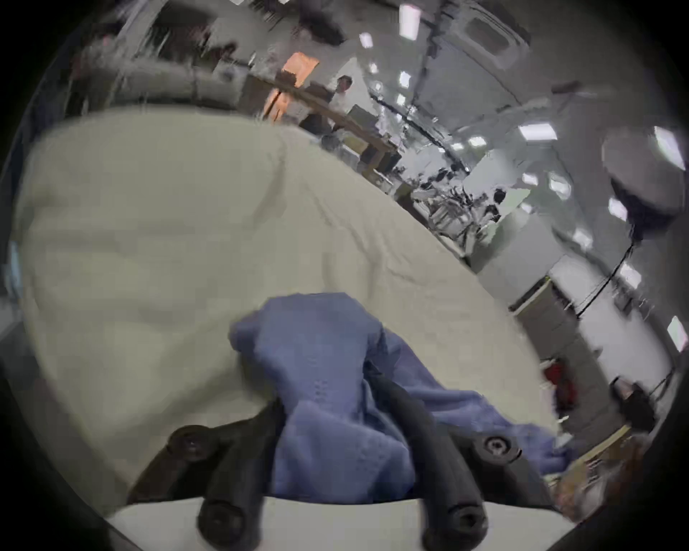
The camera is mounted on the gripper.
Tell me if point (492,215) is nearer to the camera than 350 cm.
yes
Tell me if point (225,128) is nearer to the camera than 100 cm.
yes
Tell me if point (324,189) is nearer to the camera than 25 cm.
no
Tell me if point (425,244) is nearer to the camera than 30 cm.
no
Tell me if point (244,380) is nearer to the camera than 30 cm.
yes
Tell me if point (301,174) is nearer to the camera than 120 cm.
yes
